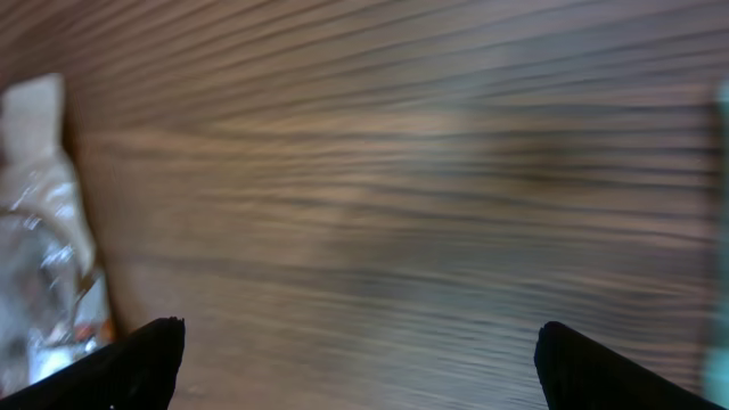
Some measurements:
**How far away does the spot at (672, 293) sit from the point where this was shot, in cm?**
I'd say 12.9 cm.

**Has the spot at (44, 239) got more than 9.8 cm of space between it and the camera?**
yes

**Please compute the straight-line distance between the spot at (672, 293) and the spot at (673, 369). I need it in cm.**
About 2.9 cm, straight-line.

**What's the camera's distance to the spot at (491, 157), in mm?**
Somewhere near 142 mm.

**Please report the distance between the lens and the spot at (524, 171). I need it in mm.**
139 mm, roughly.

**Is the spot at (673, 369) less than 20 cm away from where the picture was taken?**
yes

